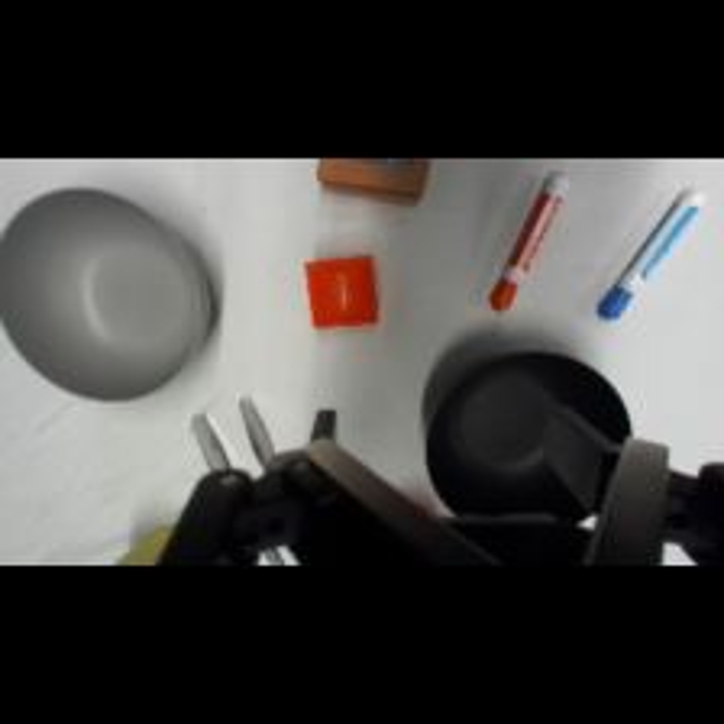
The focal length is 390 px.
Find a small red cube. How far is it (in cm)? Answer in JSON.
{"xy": [344, 292], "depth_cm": 32.5}
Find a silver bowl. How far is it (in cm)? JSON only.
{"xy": [101, 292], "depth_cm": 37.9}
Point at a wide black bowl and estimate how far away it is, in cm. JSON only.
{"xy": [518, 421], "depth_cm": 39.4}
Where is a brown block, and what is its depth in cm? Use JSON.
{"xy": [373, 176], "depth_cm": 31.7}
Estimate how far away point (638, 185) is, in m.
0.346
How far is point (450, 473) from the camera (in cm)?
38.3
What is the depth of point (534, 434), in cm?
39.7
